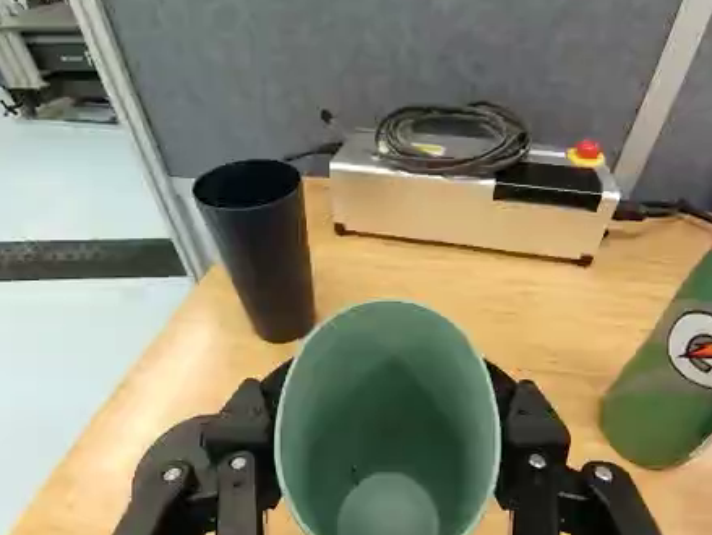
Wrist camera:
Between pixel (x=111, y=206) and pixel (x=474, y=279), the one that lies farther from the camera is pixel (x=111, y=206).
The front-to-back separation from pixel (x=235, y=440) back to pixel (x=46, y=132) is 276.2 cm.
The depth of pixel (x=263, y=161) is 36.2 cm.
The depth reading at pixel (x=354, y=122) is 67.1 cm.
